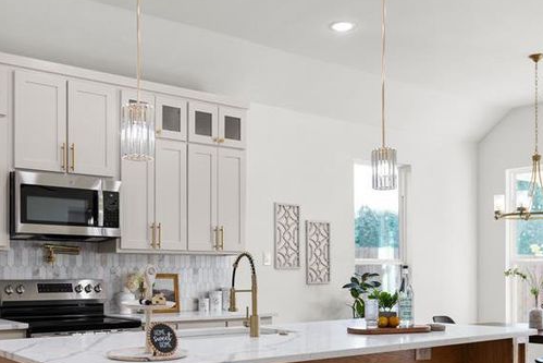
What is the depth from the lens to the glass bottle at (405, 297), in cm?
370.3
